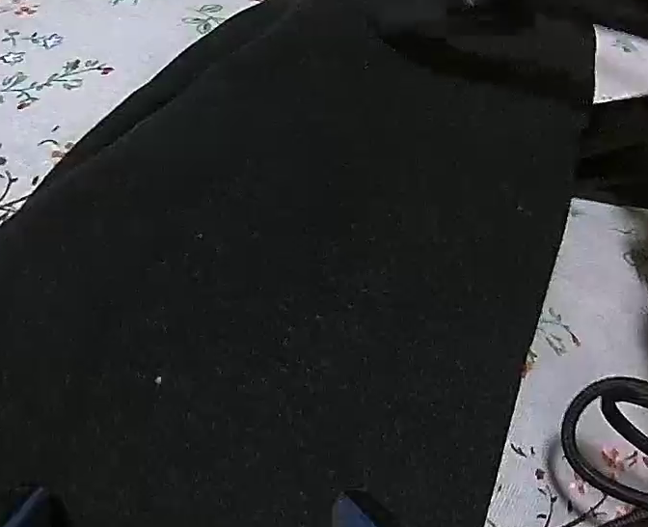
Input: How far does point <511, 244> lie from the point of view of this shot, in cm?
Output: 21.1 centimetres
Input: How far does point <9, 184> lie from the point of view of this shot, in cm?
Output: 21.1 centimetres
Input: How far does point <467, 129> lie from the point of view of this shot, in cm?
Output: 22.9 centimetres
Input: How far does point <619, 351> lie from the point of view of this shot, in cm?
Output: 21.2 centimetres
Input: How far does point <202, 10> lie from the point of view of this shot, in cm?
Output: 27.3 centimetres
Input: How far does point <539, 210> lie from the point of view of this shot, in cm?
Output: 22.1 centimetres
